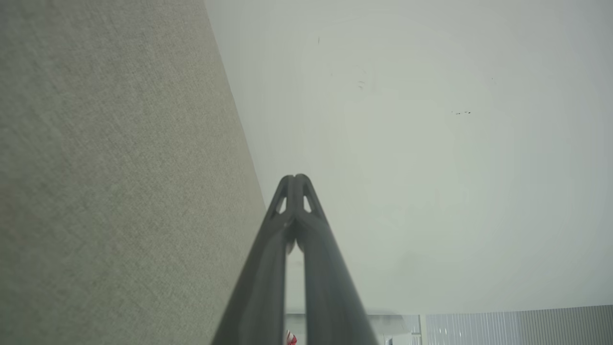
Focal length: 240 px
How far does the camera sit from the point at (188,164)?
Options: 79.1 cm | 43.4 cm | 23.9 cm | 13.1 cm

23.9 cm

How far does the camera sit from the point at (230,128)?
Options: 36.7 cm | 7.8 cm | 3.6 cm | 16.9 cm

36.7 cm

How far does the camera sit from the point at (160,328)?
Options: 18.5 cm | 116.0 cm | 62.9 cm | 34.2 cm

18.5 cm

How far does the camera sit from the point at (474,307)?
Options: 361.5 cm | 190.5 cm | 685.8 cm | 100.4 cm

100.4 cm

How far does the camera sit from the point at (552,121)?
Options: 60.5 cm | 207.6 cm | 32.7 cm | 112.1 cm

60.5 cm

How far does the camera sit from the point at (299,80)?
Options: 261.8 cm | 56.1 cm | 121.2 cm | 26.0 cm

56.1 cm

